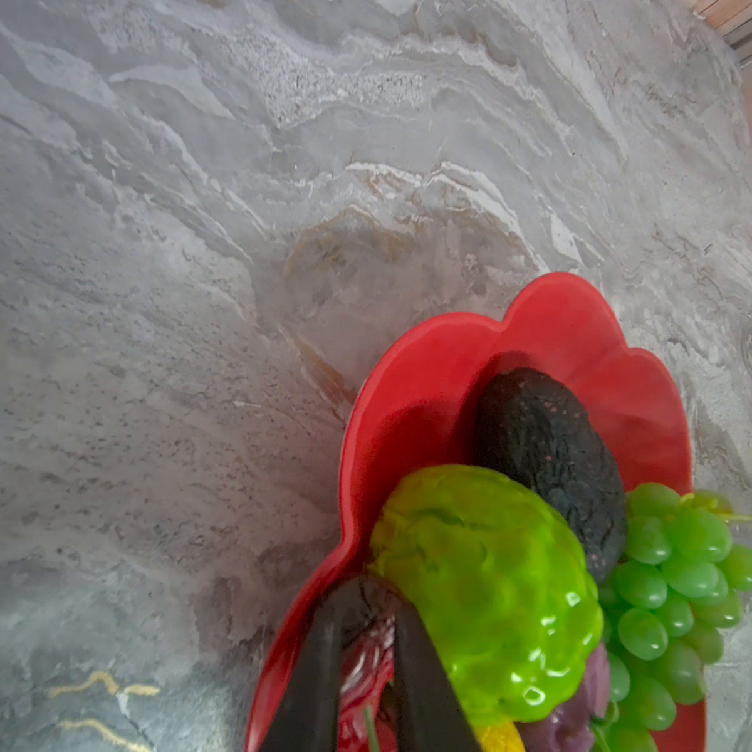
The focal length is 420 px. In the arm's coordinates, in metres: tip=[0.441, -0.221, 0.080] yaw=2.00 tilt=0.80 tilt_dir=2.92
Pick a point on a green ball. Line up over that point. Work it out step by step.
Green ball: at (487, 586)
Going straight down, the gripper lands at: (352, 625)
Error right in the picture ≈ 0.041 m
Error up in the picture ≈ 0.002 m
Picture right, in the arm's axes = (cos(yaw), sin(yaw)) = (cos(2.00), sin(2.00)) = (-0.416, 0.909)
Picture up, in the arm's axes = (-sin(yaw), cos(yaw)) = (-0.909, -0.416)
Move = error right * picture right + error up * picture up = 0.041 * (-0.416, 0.909) + 0.002 * (-0.909, -0.416) = (-0.019, 0.036) m
New position = tip + move = (0.441, -0.221) + (-0.019, 0.036) = (0.422, -0.185) m
Length of the move = sqrt((-0.019)^2 + 0.036^2) = 0.041 m
Already lined up (within 0.02 m)? 0.041 >= 0.02, so no
